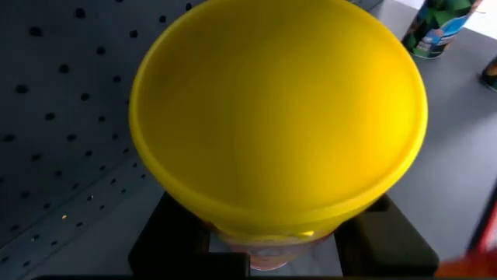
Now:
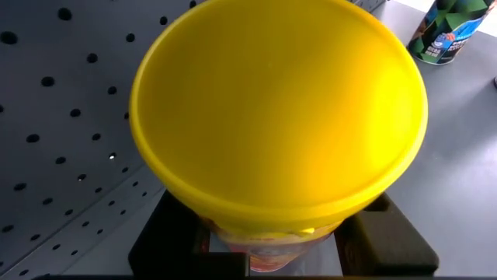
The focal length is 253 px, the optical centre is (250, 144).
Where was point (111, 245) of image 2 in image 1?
[112, 221]
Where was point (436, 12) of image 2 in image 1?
[426, 10]
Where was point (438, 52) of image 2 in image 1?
[428, 46]
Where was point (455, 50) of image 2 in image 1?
[444, 45]
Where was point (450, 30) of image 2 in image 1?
[438, 26]
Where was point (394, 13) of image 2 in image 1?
[391, 11]
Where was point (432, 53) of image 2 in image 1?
[422, 47]
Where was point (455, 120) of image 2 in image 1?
[442, 111]
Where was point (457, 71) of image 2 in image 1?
[446, 65]
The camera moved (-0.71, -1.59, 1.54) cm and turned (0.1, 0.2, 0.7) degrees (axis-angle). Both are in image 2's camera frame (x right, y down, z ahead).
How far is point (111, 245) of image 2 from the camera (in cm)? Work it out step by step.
Match in image 1: (112, 221)
Lens distortion: small
Corrected for the turn = (112, 221) rotated by (-0.1, -0.2, -0.7) degrees = (112, 223)
Parallax in y = 223 - 245 = -22 px
Pixels from centre = 223 - 144 = 79 px
Depth = (focal length * move down - pixels from centre * move ahead) / parallax = (253 * (-1.59) - 79 * 1.54) / (-22) = (-402.27 - 121.66) / (-22) = -523.93 / (-22) = 23.8 cm
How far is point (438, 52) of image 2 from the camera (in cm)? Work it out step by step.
Match in image 1: (428, 46)
Lens distortion: small
Corrected for the turn = (428, 46) rotated by (-0.1, -0.2, -0.7) degrees = (425, 45)
Parallax in x = 425 - 438 = -13 px
Pixels from centre = 425 - 250 = 175 px
Depth = (focal length * move right - pixels from centre * move ahead) / parallax = (253 * (-0.71) - 175 * 1.54) / (-13) = (-179.63 - 269.5) / (-13) = -449.13 / (-13) = 34.5 cm
